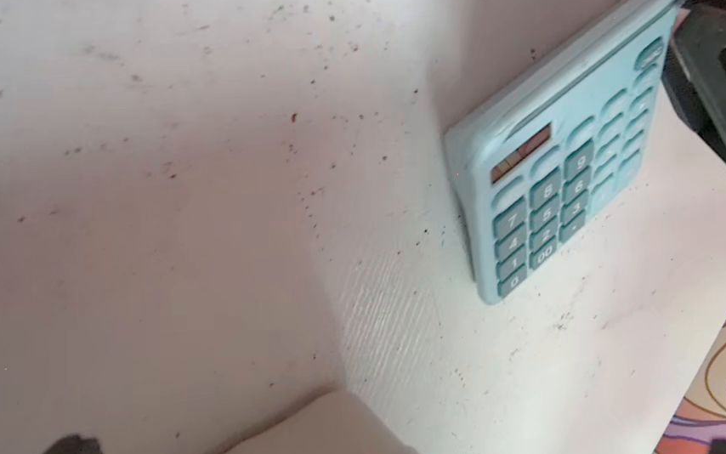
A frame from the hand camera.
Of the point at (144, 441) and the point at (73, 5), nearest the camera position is the point at (73, 5).
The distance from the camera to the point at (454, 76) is 20.5 cm.
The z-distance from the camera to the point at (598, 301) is 38.8 cm.
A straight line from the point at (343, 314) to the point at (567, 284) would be 17.3 cm long.
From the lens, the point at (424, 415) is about 32.6 cm away.
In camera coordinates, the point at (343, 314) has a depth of 24.3 cm.
